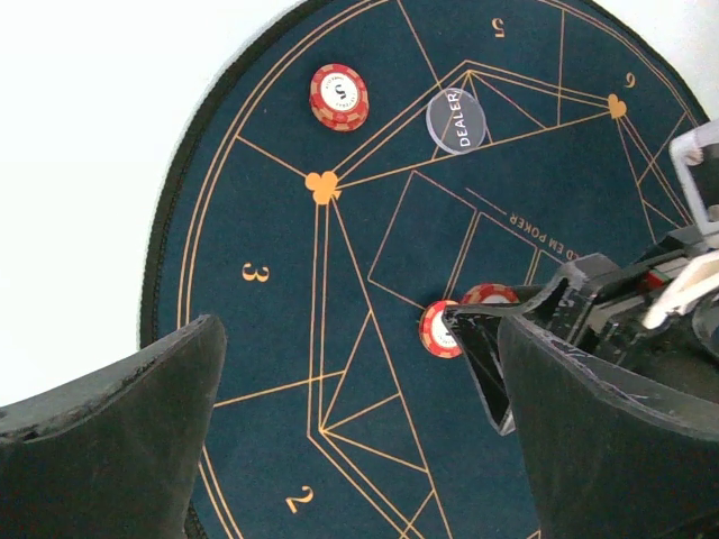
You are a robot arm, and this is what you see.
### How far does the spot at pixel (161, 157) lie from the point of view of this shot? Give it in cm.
28.9 cm

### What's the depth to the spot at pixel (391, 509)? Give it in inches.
12.6 in

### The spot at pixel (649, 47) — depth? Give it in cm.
46.1 cm

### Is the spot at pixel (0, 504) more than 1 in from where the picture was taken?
yes

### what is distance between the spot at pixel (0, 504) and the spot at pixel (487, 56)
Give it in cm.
40.9 cm

